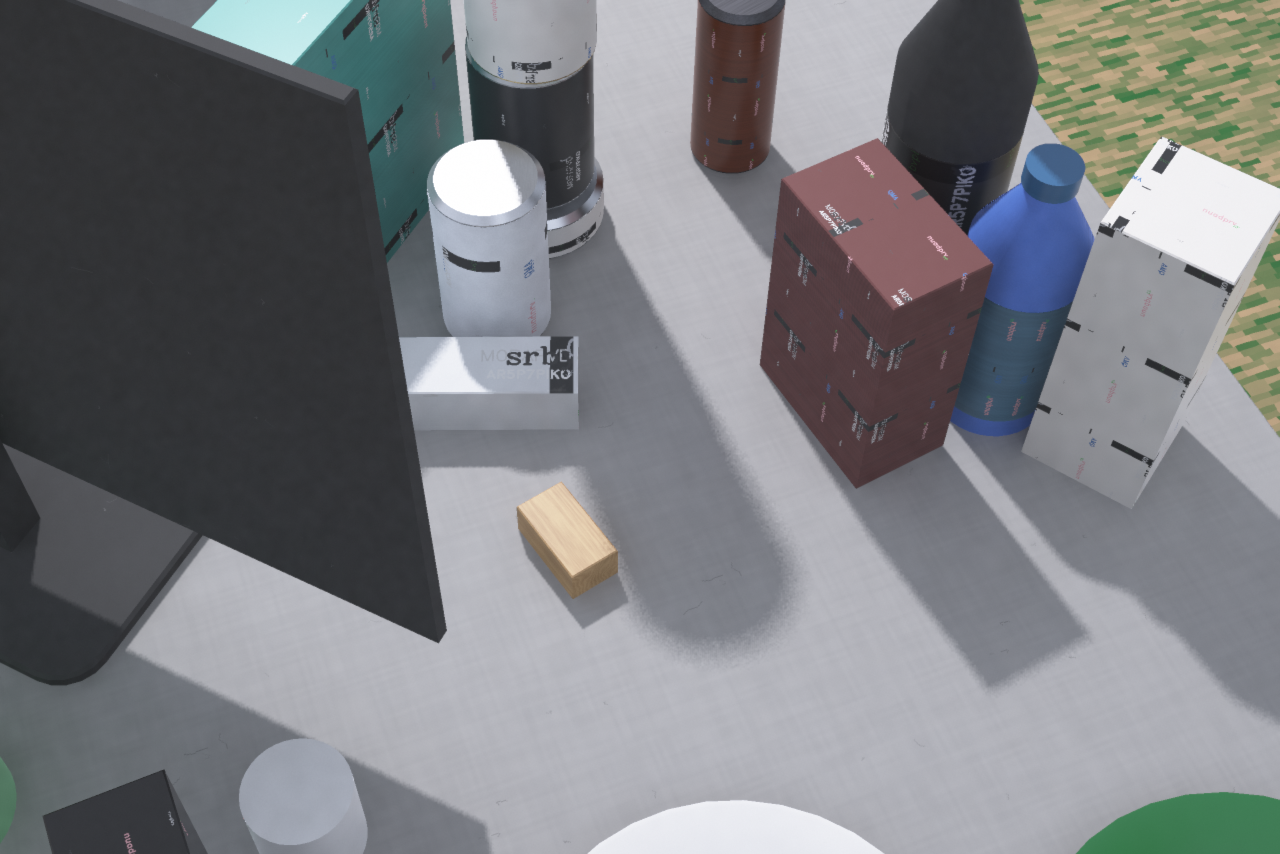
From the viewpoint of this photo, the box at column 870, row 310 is 864 mm away.
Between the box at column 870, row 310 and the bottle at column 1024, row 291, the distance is 89 mm.
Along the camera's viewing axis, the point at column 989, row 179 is 932 mm out.
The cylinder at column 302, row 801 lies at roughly 798 mm from the camera.
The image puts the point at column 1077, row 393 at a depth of 925 mm.
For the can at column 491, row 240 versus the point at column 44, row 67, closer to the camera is the point at column 44, row 67.
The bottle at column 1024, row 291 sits 890 mm from the camera.
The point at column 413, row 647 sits 910 mm from the camera.
